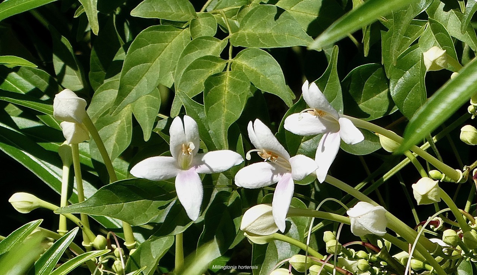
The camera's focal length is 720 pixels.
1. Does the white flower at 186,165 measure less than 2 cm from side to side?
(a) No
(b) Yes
a
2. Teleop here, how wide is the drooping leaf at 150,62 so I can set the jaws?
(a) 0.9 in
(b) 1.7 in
a
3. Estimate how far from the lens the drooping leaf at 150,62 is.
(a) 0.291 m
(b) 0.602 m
a
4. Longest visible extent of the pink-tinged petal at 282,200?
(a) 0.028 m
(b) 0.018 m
b
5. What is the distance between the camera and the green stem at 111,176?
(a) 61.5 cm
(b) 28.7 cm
b
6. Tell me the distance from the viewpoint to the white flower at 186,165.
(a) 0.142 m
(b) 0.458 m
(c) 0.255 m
c
